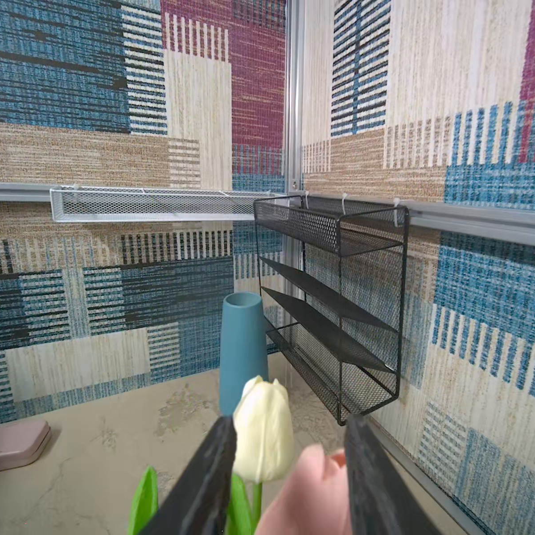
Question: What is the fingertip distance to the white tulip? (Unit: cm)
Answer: 4.8 cm

